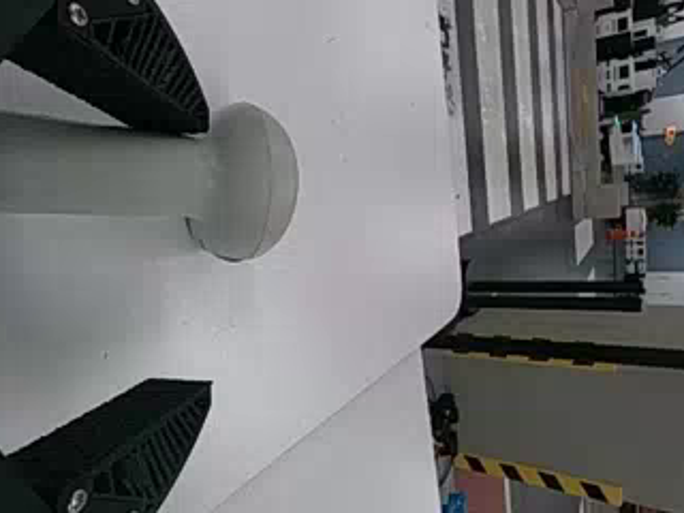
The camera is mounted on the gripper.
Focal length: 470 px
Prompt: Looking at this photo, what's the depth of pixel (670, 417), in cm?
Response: ~180.3 cm.

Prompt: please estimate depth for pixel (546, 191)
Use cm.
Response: ~443.6 cm.

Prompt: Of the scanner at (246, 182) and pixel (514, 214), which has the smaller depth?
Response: The scanner at (246, 182).

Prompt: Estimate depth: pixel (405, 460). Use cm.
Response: ~52.9 cm.

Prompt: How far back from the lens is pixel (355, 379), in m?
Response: ~0.373 m.

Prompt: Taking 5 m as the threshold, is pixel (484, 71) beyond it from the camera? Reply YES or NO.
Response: NO.

